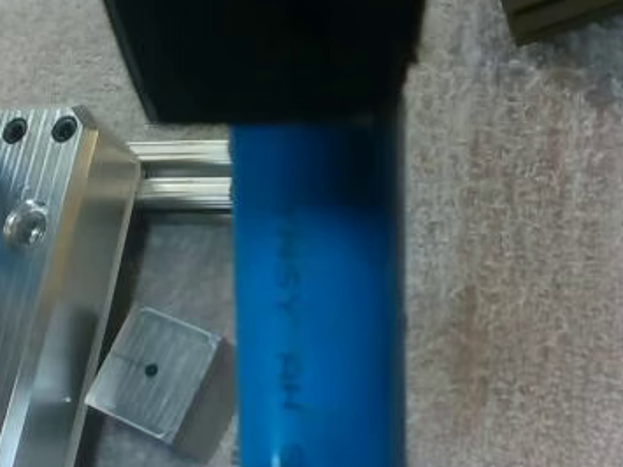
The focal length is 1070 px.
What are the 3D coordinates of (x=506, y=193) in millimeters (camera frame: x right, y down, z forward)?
(66, -13, 367)

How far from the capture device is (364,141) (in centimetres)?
8.9

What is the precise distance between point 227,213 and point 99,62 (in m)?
0.11

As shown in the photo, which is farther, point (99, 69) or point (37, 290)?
point (99, 69)

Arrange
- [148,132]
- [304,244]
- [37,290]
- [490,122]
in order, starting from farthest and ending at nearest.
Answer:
[148,132] > [490,122] > [37,290] > [304,244]

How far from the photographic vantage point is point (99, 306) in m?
0.38

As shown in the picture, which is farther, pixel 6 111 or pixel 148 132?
pixel 148 132

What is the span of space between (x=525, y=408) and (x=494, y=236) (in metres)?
0.06

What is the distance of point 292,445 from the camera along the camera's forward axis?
0.305ft

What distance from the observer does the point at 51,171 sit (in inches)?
14.66

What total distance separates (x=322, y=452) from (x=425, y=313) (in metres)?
0.27

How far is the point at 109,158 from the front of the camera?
384mm

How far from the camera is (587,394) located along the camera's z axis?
0.33 metres

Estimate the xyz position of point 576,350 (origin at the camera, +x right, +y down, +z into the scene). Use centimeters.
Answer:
(8.3, 3.7, 33.7)

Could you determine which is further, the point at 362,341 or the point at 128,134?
the point at 128,134

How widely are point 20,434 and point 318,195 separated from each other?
27.8cm

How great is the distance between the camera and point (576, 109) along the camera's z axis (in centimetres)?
36.8

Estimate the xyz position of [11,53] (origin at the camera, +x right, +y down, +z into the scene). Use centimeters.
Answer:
(-13.7, -8.2, 48.6)

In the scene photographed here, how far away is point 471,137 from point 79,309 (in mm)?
150

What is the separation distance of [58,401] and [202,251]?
3.20 inches

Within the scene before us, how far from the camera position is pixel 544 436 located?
0.33 m

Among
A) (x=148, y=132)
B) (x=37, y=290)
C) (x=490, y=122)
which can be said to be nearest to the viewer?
(x=37, y=290)

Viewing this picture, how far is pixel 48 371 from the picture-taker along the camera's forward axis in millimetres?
354
